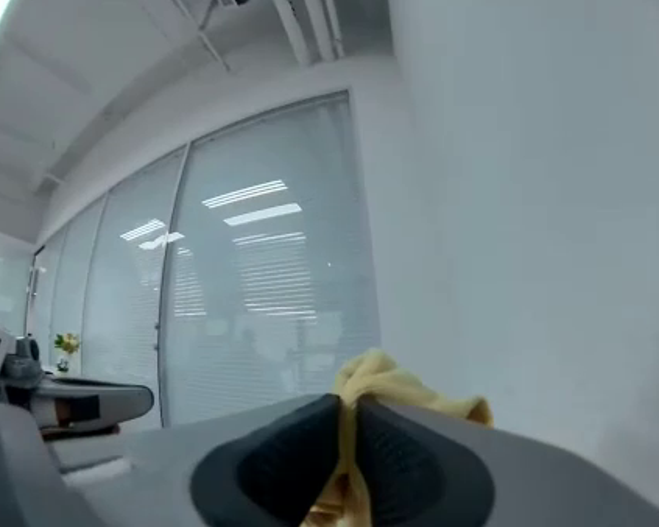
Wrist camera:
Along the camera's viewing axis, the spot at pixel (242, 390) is 867mm out.
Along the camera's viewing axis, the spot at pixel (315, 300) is 882mm out.
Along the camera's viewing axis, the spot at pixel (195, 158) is 1378mm out.
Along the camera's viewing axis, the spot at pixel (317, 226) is 967mm out.
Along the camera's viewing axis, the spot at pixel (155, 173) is 1486mm out.
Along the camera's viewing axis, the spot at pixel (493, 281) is 392mm out.
